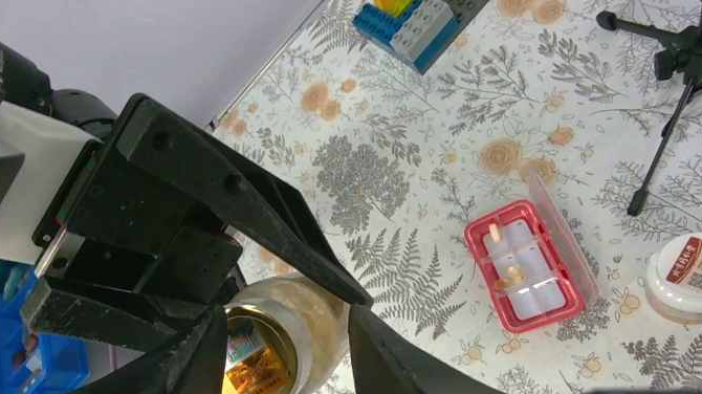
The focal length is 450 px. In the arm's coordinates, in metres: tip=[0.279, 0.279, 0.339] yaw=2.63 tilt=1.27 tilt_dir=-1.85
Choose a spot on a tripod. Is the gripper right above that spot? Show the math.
Tripod: at (692, 57)
Where the gripper would land: (311, 318)
Error right in the picture ~ 0.162 m
Error up in the picture ~ 0.207 m
Picture right, in the arm's axes = (cos(yaw), sin(yaw)) = (cos(2.63), sin(2.63)) = (-0.872, 0.490)
Picture up, in the arm's axes = (-sin(yaw), cos(yaw)) = (-0.490, -0.872)
Move = error right * picture right + error up * picture up = 0.162 * (-0.872, 0.490) + 0.207 * (-0.490, -0.872) = (-0.243, -0.101) m
Goal = tip + move = (0.279, 0.279) + (-0.243, -0.101) = (0.036, 0.178) m
Length of the move = sqrt((-0.243)**2 + (-0.101)**2) = 0.263 m
Lined up (within 0.02 m)? 0.263 >= 0.02, so no
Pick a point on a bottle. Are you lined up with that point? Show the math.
Bottle: at (688, 267)
Where the gripper would land: (311, 318)
Error right in the picture ~ 0.125 m
Error up in the picture ~ 0.049 m
Picture right, in the arm's axes = (cos(yaw), sin(yaw)) = (cos(2.63), sin(2.63)) = (-0.872, 0.490)
Picture up, in the arm's axes = (-sin(yaw), cos(yaw)) = (-0.490, -0.872)
Move = error right * picture right + error up * picture up = 0.125 * (-0.872, 0.490) + 0.049 * (-0.490, -0.872) = (-0.133, 0.019) m
Goal = tip + move = (0.279, 0.279) + (-0.133, 0.019) = (0.146, 0.298) m
Length of the move = sqrt((-0.133)**2 + 0.019**2) = 0.134 m
Lined up (within 0.02 m)? 0.134 >= 0.02, so no
